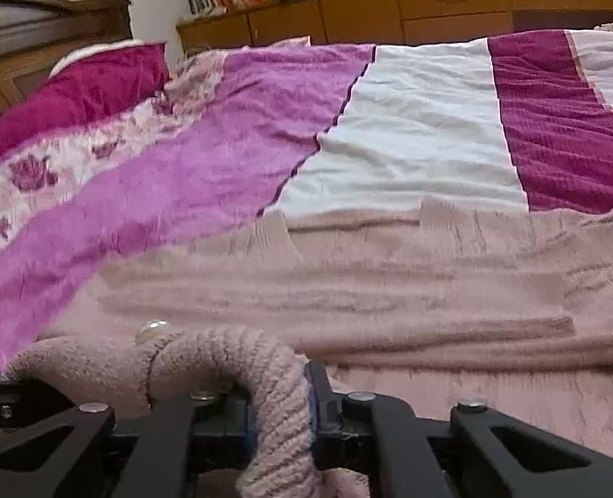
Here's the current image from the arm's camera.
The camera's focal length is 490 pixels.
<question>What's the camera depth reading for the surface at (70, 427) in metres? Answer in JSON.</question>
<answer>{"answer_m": 0.078}</answer>
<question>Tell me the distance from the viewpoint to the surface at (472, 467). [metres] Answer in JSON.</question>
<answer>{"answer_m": 0.076}</answer>
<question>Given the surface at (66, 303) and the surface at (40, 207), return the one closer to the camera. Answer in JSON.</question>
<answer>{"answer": "surface at (66, 303)"}</answer>
